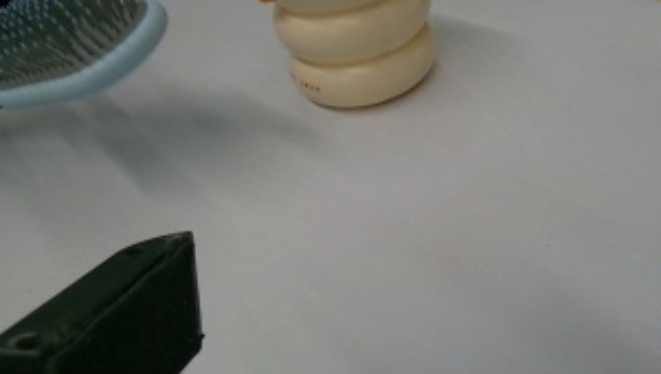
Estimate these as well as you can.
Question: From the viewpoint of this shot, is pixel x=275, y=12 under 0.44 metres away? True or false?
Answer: True.

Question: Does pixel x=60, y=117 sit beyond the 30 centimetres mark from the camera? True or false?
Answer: True.

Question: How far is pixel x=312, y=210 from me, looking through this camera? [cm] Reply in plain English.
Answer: The z-distance from the camera to pixel x=312, y=210 is 26.2 centimetres.

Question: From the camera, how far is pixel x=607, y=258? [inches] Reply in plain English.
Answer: The distance from the camera to pixel x=607, y=258 is 7.6 inches.

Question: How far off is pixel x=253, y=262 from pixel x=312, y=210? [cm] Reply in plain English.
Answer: As the crow flies, pixel x=312, y=210 to pixel x=253, y=262 is 4.2 centimetres.

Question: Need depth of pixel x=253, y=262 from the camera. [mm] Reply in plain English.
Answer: Pixel x=253, y=262 sits 245 millimetres from the camera.

